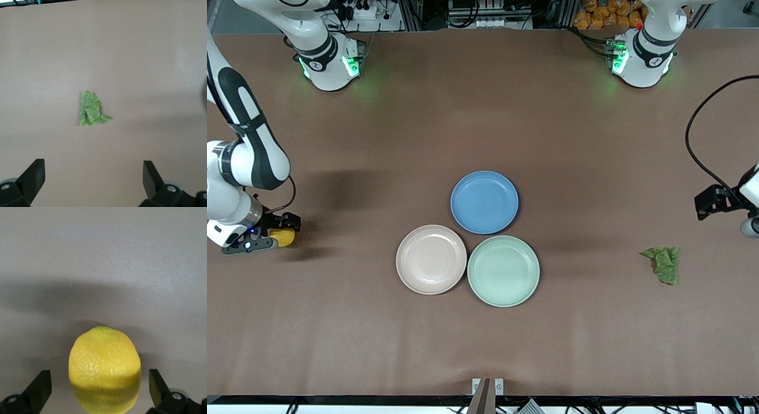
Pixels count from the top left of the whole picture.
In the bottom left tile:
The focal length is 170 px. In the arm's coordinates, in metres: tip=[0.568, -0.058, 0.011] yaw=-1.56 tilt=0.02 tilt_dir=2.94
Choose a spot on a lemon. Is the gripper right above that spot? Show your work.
Lemon: at (104, 367)
Going straight down, the gripper lands at: (100, 372)
Offset right in the image ≈ 0.005 m
Offset up in the image ≈ 0.025 m
Image right, in the arm's axes = (cos(yaw), sin(yaw)) = (cos(-1.56), sin(-1.56)) = (0.011, -1.000)
Image up, in the arm's axes = (-sin(yaw), cos(yaw)) = (1.000, 0.011)
Move = offset right × image right + offset up × image up = 0.005 × (0.011, -1.000) + 0.025 × (1.000, 0.011) = (0.025, -0.005) m
Target = tip + move = (0.568, -0.058) + (0.025, -0.005) = (0.593, -0.063) m
Distance to move = √(0.025² + (-0.005)²) = 0.025 m
Lined up (within 0.02 m)? 0.025 ≥ 0.02, so no
